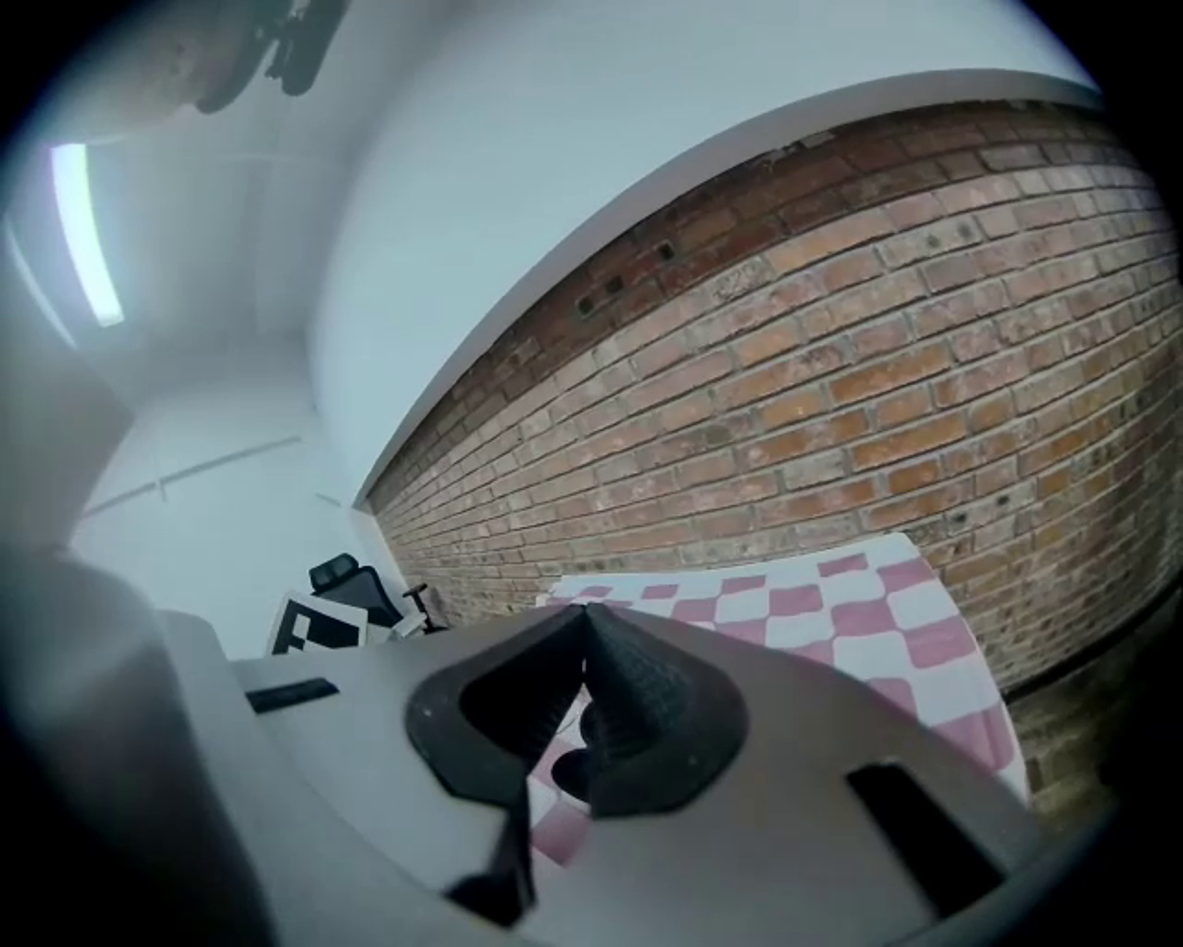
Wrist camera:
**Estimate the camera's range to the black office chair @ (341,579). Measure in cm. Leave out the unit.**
140.3

